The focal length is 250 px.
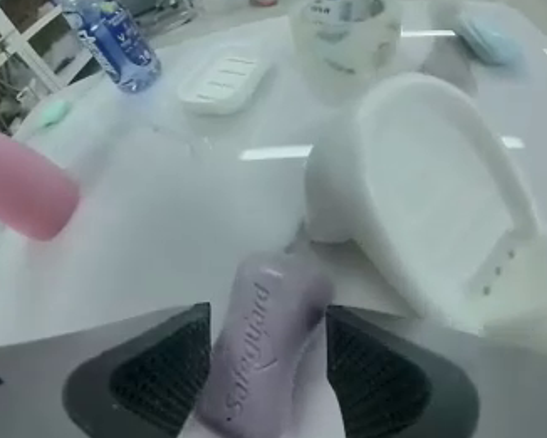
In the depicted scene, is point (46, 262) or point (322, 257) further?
point (46, 262)

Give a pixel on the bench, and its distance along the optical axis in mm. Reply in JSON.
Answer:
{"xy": [146, 220], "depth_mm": 194}

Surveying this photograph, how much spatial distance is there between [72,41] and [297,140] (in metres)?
2.999

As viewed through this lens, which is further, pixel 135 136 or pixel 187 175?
pixel 135 136

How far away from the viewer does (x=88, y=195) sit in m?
0.231

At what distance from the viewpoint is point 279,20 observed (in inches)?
11.49

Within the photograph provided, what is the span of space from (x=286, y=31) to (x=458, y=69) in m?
0.212

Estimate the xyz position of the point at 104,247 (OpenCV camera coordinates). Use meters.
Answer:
(-0.143, 0.027, 0.194)

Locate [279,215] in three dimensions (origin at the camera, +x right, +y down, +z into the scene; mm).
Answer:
(4, -2, 165)

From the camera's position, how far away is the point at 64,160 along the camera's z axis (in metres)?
0.281

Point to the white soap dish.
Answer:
[440,195]

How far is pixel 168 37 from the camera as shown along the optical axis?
149.4cm

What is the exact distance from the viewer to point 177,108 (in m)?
0.252

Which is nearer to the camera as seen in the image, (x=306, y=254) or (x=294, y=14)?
(x=306, y=254)

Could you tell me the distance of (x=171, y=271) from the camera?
0.169 m

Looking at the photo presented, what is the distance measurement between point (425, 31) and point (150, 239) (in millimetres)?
347

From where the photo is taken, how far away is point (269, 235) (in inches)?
6.34

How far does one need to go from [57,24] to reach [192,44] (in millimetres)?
2756

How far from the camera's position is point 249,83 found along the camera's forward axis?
0.725 feet
